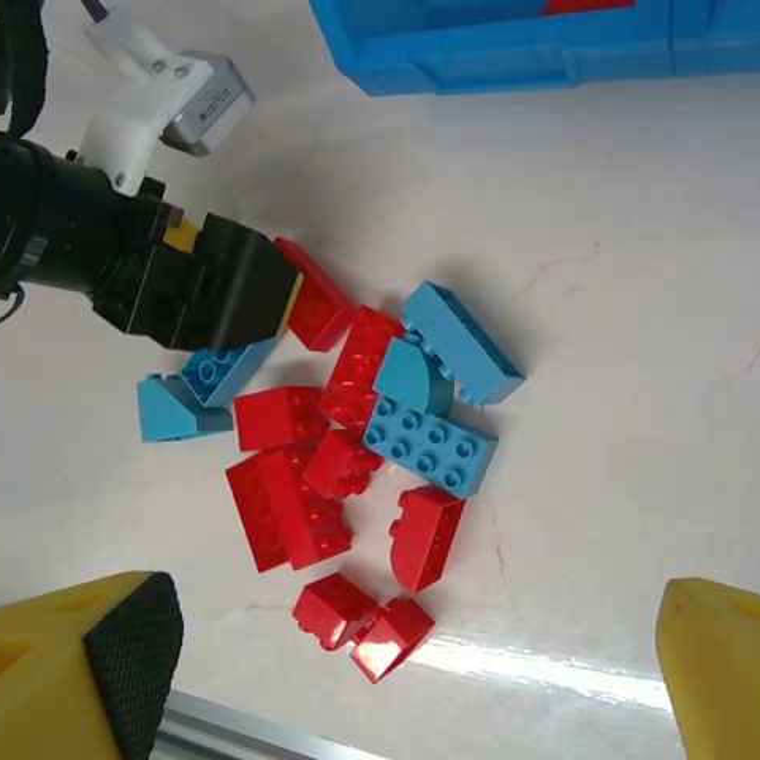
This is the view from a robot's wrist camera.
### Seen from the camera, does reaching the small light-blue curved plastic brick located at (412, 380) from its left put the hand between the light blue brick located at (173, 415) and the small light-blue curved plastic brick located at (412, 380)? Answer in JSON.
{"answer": "yes"}

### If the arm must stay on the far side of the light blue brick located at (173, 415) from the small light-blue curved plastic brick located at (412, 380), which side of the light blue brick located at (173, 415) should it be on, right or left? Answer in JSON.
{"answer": "left"}

